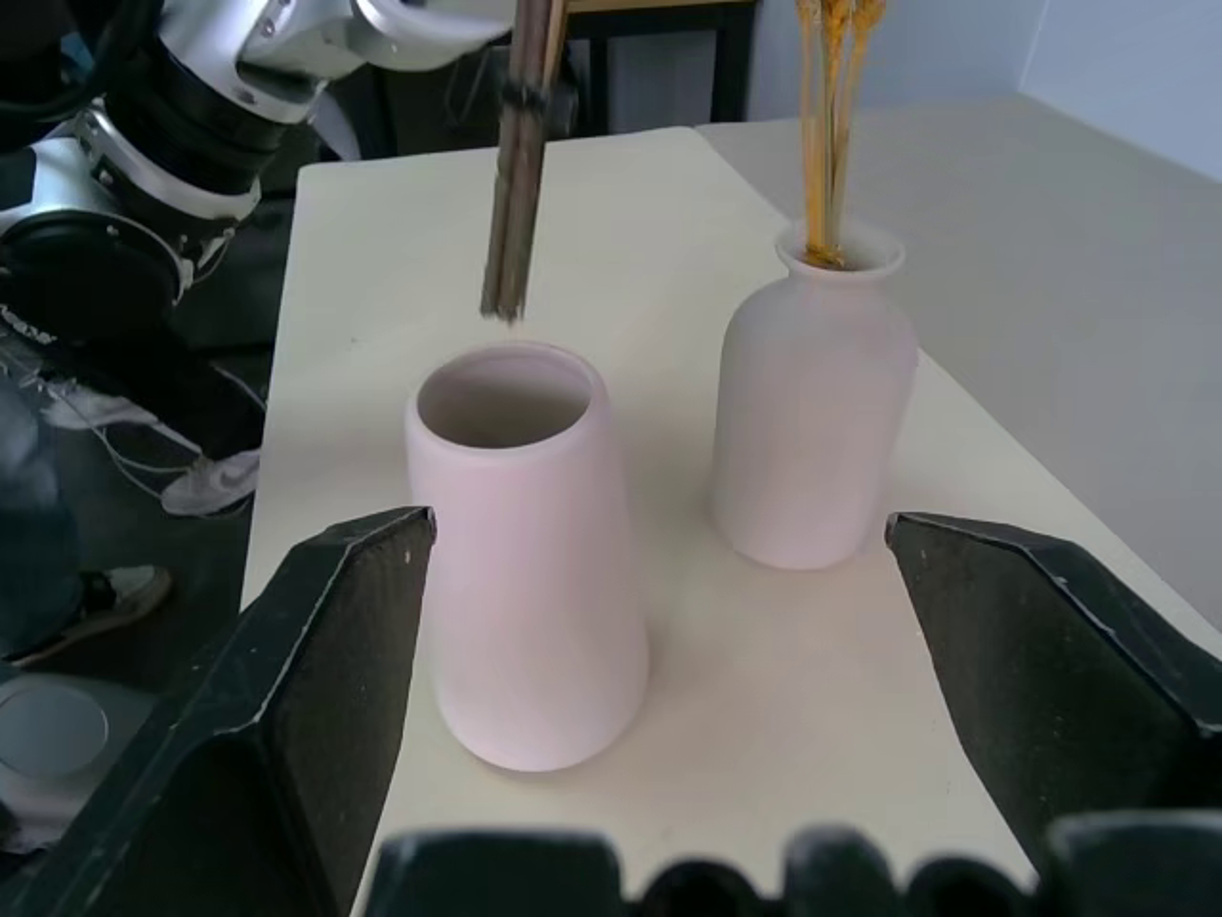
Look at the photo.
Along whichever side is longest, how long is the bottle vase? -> roughly 14.5 centimetres
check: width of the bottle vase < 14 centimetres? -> yes
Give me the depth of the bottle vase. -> roughly 28.4 centimetres
